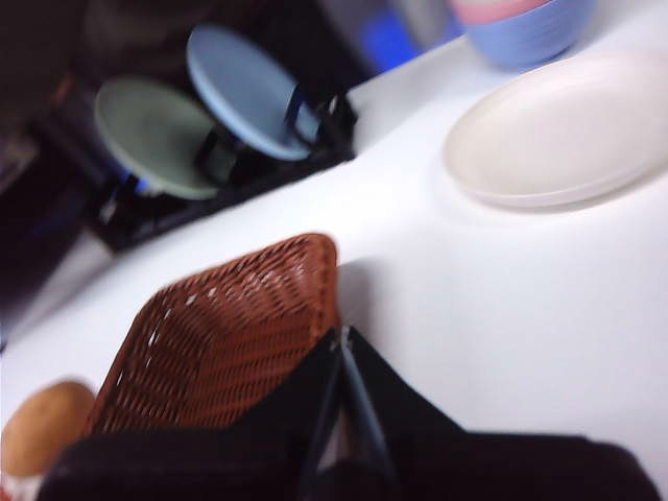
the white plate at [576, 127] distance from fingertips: 38 cm.
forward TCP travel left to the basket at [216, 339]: 25 cm.
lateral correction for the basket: Left.
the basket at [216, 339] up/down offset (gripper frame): Down: 15 cm.
